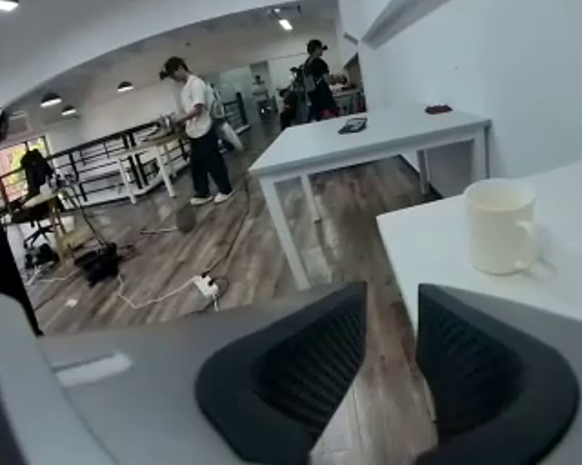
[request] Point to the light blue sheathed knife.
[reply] not in the image
